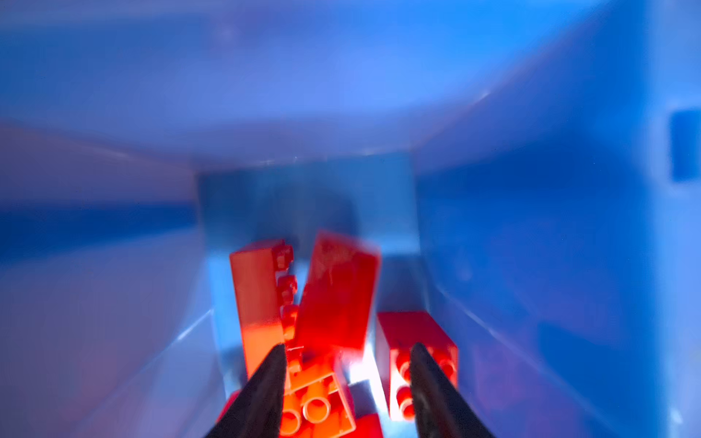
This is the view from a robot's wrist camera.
[request] What's the camera's distance to pixel (x=432, y=373) in cm?
[reply] 7.4
[request] In three-dimensional space, how far apart are pixel (x=410, y=165) and pixel (x=432, y=373) in cm?
[reply] 10.0
[request] What's the as-the-crow-flies distance from pixel (x=444, y=344) to pixel (x=393, y=203) in cm?
[reply] 7.3
[request] Where along the depth axis is pixel (x=393, y=203), counting from the camera in cm?
[reply] 14.4
[request] Pixel (x=105, y=214) — depth in cm?
[reply] 8.2
[request] Report the point-to-point distance between pixel (x=357, y=352) and pixel (x=127, y=363). Give it in cm.
[reply] 8.5
